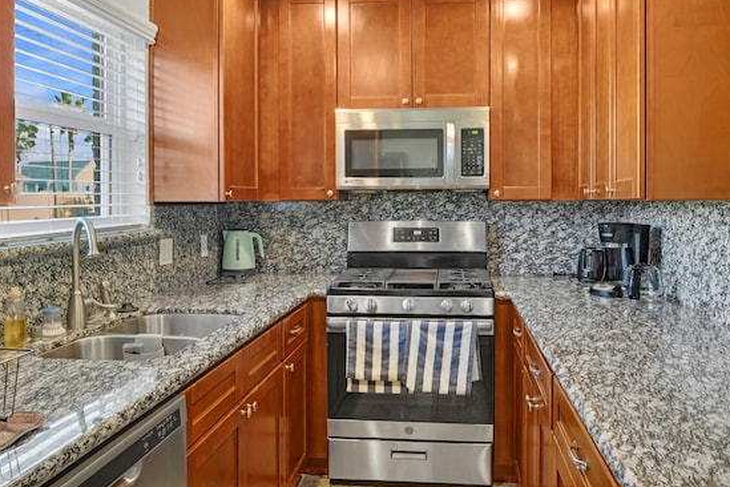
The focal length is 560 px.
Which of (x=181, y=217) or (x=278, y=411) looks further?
(x=181, y=217)

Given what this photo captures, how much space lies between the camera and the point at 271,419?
7.03 feet

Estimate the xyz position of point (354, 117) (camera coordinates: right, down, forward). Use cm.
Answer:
(-5, -63, 280)

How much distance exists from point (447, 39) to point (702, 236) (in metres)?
1.53

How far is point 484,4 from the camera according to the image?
2.74 metres

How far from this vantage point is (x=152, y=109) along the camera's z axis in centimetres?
248

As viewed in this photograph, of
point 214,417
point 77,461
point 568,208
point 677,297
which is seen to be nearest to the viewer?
point 77,461

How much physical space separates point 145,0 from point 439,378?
6.78ft

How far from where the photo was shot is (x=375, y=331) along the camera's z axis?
2463mm

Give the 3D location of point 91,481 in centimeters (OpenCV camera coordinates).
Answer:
(-50, 43, 106)

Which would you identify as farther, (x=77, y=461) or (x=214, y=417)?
(x=214, y=417)

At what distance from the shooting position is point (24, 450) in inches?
37.8

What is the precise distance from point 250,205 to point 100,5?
1369mm

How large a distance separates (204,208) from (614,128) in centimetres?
201

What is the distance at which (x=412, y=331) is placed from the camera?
2.44m

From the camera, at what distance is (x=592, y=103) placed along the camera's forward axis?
7.95 ft

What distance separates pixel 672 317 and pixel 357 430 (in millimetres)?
1424

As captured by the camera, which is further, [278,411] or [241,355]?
[278,411]

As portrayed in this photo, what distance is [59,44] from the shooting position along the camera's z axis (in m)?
2.00

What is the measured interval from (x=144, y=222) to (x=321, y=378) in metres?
1.05

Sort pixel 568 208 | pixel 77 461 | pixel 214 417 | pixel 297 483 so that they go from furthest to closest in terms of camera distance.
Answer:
pixel 568 208 → pixel 297 483 → pixel 214 417 → pixel 77 461

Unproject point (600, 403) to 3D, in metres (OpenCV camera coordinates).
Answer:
(0.47, 0.32, 1.10)

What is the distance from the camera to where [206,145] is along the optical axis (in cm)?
248
